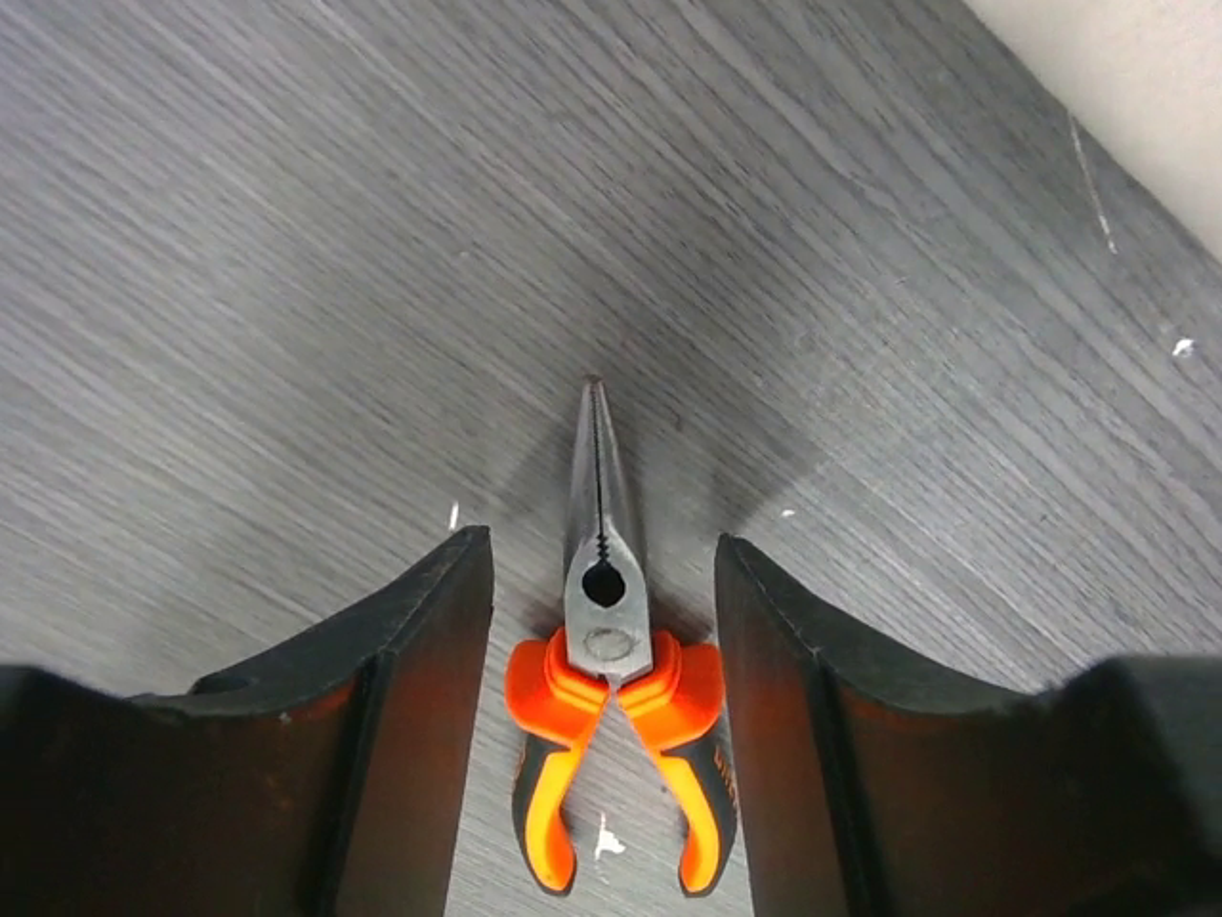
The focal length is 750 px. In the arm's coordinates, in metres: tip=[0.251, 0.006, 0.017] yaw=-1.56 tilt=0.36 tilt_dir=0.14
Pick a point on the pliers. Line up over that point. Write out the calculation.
Pliers: at (562, 679)
Where the gripper would land: (600, 546)
Error right in the picture ≈ -0.007 m
Error up in the picture ≈ -0.026 m
Picture right, in the arm's axes = (cos(yaw), sin(yaw)) = (cos(-1.56), sin(-1.56)) = (0.011, -1.000)
Picture up, in the arm's axes = (-sin(yaw), cos(yaw)) = (1.000, 0.011)
Move = error right × picture right + error up × picture up = -0.007 × (0.011, -1.000) + (-0.026) × (1.000, 0.011) = (-0.026, 0.007) m
Goal = tip + move = (0.251, 0.006) + (-0.026, 0.007) = (0.225, 0.013) m
Length of the move = √((-0.026)² + 0.007²) = 0.027 m
Lined up to begin with (within 0.02 m)? 0.027 ≥ 0.02, so no
